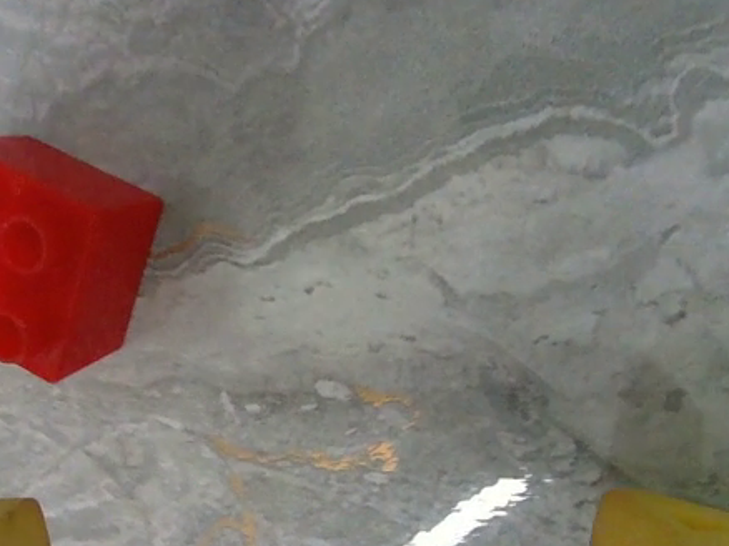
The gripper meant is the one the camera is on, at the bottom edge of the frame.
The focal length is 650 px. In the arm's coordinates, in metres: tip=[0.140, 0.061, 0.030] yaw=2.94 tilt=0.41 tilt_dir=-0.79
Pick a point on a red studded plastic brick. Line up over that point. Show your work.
Red studded plastic brick: pixel (40, 238)
Going straight down, the gripper lands at: (365, 457)
Offset right in the image ≈ -0.047 m
Offset up in the image ≈ 0.040 m
Image right, in the arm's axes = (cos(yaw), sin(yaw)) = (cos(2.94), sin(2.94)) = (-0.980, 0.200)
Image up, in the arm's axes = (-sin(yaw), cos(yaw)) = (-0.200, -0.980)
Move = offset right · image right + offset up · image up = -0.047 · (-0.980, 0.200) + 0.040 · (-0.200, -0.980) = (0.038, -0.049) m
Goal = tip + move = (0.140, 0.061) + (0.038, -0.049) = (0.178, 0.012) m
Distance to move = √(0.038² + (-0.049)²) = 0.062 m
Lined up already (within 0.02 m)? 0.062 ≥ 0.02, so no
